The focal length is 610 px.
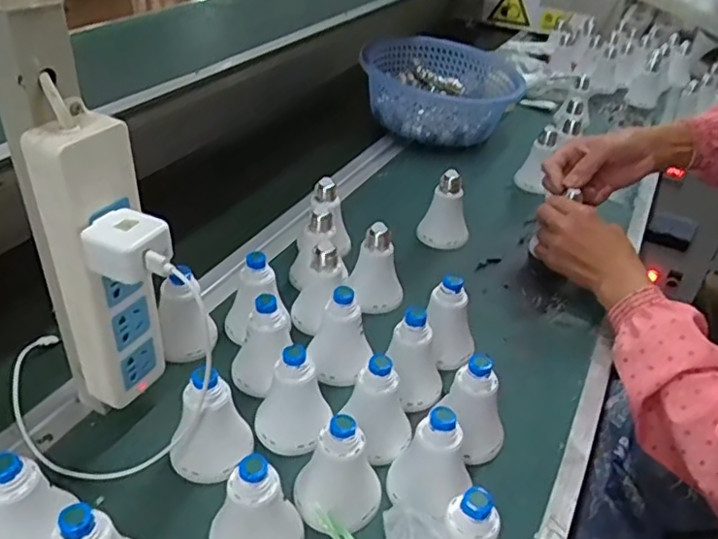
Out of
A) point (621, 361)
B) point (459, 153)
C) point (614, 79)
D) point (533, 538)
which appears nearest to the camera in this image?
point (533, 538)

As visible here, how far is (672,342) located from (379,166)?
502 mm

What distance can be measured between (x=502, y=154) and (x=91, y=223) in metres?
0.805

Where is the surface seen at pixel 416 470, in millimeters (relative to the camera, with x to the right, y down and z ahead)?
(44, 152, 461)

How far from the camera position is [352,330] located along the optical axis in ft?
1.802

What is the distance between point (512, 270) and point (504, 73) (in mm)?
528

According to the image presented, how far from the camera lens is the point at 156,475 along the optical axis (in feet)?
1.533

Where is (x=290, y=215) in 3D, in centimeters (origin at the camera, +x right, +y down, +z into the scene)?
(-8.2, -6.4, 72.6)

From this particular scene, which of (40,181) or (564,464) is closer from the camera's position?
(40,181)

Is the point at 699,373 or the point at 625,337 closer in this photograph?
the point at 699,373

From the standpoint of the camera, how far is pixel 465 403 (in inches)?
19.19

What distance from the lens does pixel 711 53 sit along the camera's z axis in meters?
1.438

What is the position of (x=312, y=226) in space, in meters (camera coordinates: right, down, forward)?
(-0.050, -0.047, 0.659)

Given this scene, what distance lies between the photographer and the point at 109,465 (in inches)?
18.52

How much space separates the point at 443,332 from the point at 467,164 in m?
0.520

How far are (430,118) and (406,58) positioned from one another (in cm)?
21.1

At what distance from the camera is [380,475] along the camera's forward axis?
0.487 m

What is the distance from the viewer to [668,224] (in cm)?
144.9

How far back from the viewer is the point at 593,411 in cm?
57.4

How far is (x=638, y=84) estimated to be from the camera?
1.312m

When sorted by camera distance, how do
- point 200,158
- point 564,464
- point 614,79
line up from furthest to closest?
point 614,79 > point 200,158 > point 564,464

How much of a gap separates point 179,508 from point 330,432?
13.3 cm

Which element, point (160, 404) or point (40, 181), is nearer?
point (40, 181)
